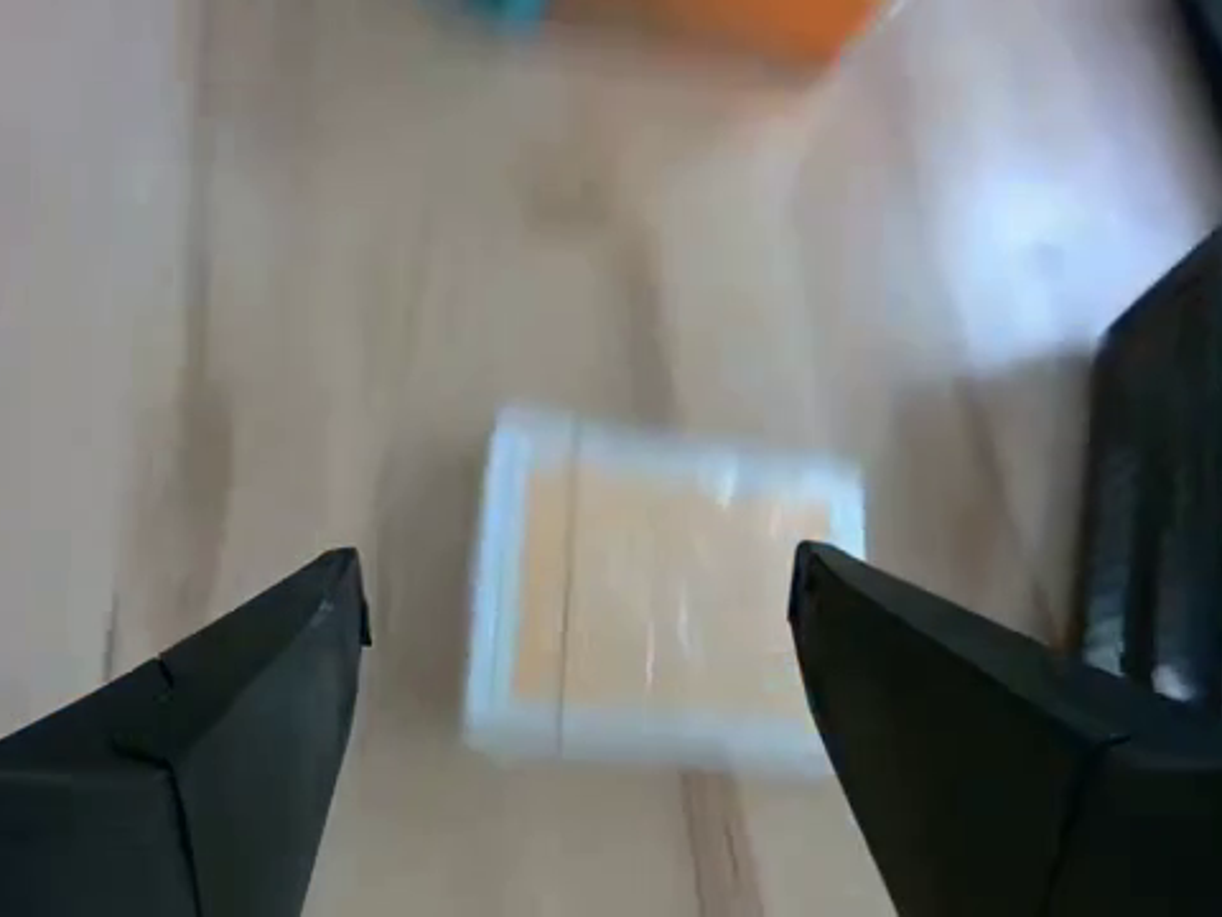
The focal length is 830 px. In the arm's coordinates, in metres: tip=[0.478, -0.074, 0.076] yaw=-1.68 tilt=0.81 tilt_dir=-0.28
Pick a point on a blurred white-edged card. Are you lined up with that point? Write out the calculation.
Blurred white-edged card: at (660, 622)
Where the gripper would land, going straight down: (512, 674)
Error right in the picture ≈ 0.032 m
Error up in the picture ≈ 0.012 m
Picture right, in the arm's axes = (cos(yaw), sin(yaw)) = (cos(-1.68), sin(-1.68)) = (-0.109, -0.994)
Picture up, in the arm's axes = (-sin(yaw), cos(yaw)) = (0.994, -0.109)
Move = error right × picture right + error up × picture up = 0.032 × (-0.109, -0.994) + 0.012 × (0.994, -0.109) = (0.008, -0.033) m
Goal = tip + move = (0.478, -0.074) + (0.008, -0.033) = (0.486, -0.107) m
Length of the move = √(0.008² + (-0.033)²) = 0.034 m
Lined up (within 0.02 m)? 0.034 ≥ 0.02, so no
